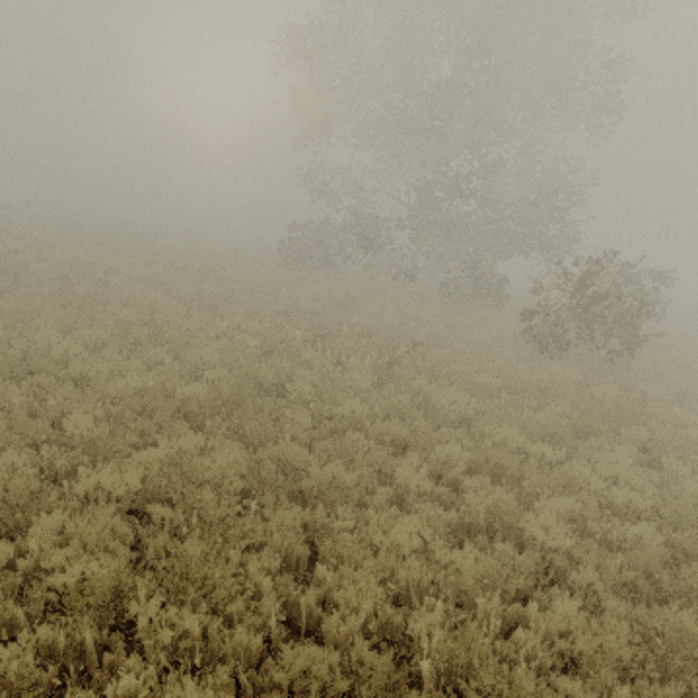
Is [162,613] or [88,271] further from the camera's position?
[88,271]

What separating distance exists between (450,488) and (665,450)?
529 centimetres

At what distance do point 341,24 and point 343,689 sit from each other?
104 feet

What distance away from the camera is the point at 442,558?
21.8 ft

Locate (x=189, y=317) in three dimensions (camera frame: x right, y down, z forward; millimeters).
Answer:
(-4257, -804, 15931)

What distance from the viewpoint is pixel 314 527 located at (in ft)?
22.6

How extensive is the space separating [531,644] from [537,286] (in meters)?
16.1

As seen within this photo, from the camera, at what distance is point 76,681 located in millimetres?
4232

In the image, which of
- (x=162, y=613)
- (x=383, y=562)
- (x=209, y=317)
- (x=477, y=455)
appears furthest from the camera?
(x=209, y=317)

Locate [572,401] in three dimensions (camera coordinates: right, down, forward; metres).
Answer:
(4.33, 1.08, 13.30)

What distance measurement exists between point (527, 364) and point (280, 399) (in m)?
9.30

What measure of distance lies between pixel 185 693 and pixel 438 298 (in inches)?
1004

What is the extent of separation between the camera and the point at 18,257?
20.0 m

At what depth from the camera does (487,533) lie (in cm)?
767

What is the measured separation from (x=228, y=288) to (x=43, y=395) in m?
12.7

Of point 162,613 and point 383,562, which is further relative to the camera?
point 383,562

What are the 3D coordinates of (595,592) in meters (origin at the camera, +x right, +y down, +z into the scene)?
(2.43, 2.47, 6.70)

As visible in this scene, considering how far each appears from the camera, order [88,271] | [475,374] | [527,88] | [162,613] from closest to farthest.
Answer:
[162,613], [475,374], [88,271], [527,88]

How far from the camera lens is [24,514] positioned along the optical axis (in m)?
5.67

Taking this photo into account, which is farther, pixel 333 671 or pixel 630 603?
pixel 630 603

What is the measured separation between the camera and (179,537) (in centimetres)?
608

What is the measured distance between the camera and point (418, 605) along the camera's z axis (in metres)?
5.79

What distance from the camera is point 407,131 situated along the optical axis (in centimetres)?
2592
